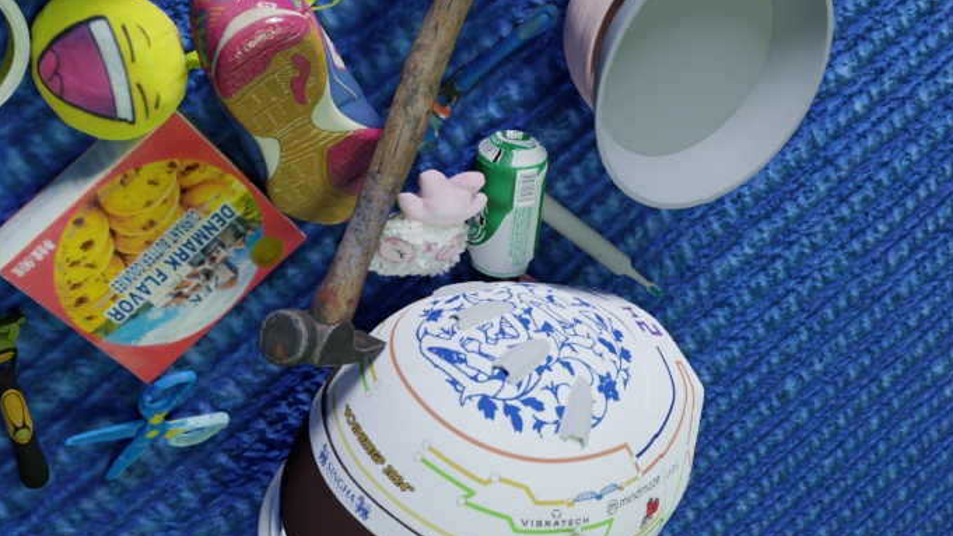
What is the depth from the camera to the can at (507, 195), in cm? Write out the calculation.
Edge pixels: (514, 130), (502, 278)
Actual span parallel to the image plane ≈ 10.8 cm
Apparent span = √((514 − 502)² + (278 − 130)²) = 148 px
Focal length ≈ 1280 px
Distance = focal length × actual span / apparent span = 1280 × 10.8 / 148 = 93.4 cm
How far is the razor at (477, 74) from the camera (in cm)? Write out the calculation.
Edge pixels: (558, 9), (420, 147)
Actual span parallel to the image plane ≈ 13.5 cm
Apparent span = √((558 − 420)² + (147 − 9)²) = 195 px
Distance = focal length × actual span / apparent span = 1280 × 13.5 / 195 = 88.6 cm
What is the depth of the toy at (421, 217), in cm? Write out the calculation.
Edge pixels: (468, 171), (419, 276)
Actual span parallel to the image plane ≈ 8.1 cm
Apparent span = √((468 − 419)² + (276 − 171)²) = 116 px
Distance = focal length × actual span / apparent span = 1280 × 8.1 / 116 = 89.4 cm
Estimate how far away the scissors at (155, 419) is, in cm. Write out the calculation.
Edge pixels: (73, 445), (188, 370)
Actual span parallel to the image plane ≈ 9.4 cm
Apparent span = √((188 − 73)² + (445 − 370)²) = 137 px
Distance = focal length × actual span / apparent span = 1280 × 9.4 / 137 = 87.8 cm
